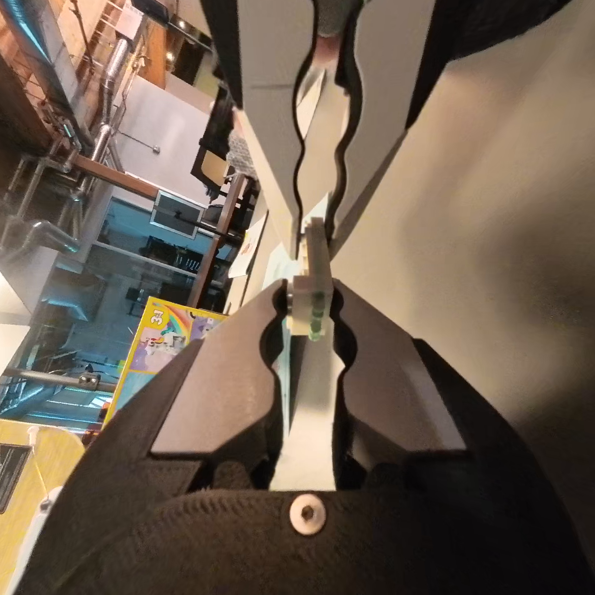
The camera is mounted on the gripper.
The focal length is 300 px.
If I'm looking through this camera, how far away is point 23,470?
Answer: 14.1 in
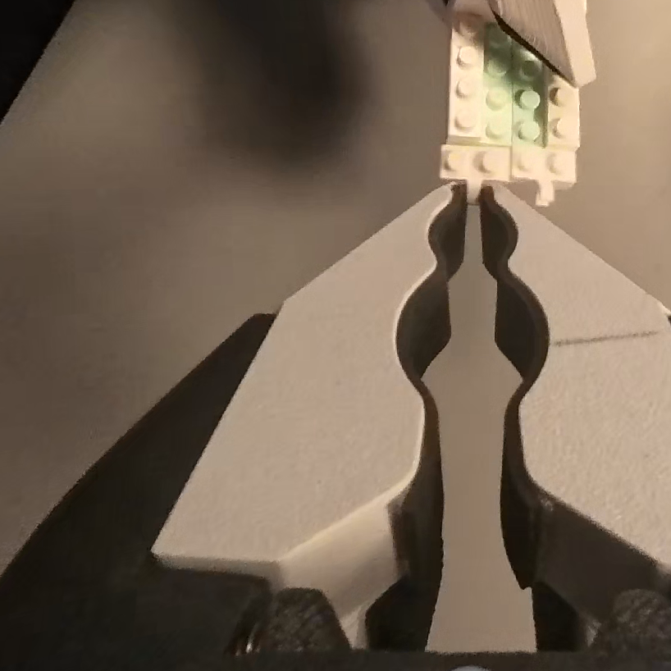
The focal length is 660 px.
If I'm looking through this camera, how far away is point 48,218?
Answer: 9.7 in
